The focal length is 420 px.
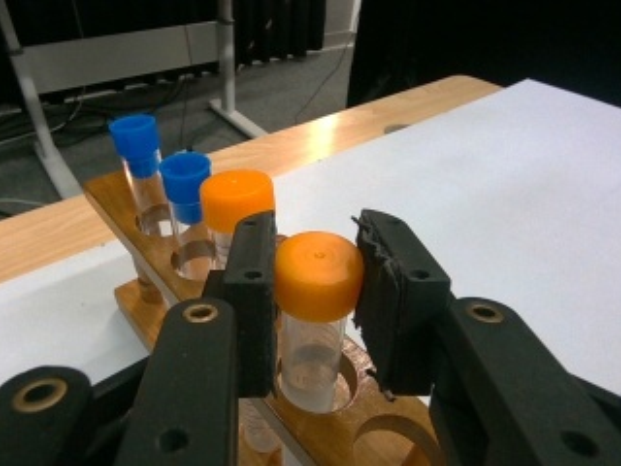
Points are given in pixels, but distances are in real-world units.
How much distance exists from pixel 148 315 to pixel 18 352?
7.1cm

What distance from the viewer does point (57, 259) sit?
0.937 feet

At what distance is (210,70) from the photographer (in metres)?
2.216

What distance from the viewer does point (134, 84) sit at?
2006 mm

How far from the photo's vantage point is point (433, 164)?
1.317 ft

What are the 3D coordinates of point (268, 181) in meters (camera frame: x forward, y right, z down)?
(0.121, -0.012, -0.015)

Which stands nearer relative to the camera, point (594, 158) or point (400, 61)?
point (594, 158)

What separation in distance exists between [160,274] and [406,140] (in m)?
0.342

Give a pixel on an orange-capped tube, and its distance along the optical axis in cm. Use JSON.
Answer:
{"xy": [237, 199], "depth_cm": 11.2}

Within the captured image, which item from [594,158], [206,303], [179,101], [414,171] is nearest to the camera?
[206,303]

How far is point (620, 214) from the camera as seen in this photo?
0.362m

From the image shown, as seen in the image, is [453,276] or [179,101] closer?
[453,276]

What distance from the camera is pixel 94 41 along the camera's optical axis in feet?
4.525

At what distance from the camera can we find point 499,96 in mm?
550

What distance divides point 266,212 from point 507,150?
38.8 cm

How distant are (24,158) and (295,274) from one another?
5.832 ft

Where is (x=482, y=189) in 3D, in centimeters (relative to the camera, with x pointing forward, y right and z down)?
(37.4, 14.7, -3.8)

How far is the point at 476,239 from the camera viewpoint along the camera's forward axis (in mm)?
317
